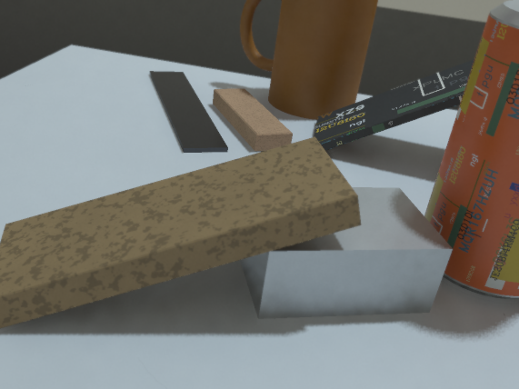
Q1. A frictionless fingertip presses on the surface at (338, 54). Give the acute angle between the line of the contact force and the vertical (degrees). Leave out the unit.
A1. 90

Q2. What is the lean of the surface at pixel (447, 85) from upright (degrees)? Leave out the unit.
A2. 59

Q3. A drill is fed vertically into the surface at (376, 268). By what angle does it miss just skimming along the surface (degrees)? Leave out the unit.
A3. 0

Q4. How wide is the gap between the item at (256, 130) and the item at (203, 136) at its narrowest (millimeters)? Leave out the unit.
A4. 10

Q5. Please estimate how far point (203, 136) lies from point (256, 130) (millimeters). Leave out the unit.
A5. 37

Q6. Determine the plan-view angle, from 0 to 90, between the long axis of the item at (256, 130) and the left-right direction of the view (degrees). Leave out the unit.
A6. 68

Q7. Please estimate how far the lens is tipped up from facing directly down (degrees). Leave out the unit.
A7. 62

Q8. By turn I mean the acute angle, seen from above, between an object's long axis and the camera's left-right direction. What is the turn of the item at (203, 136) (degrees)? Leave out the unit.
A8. 73

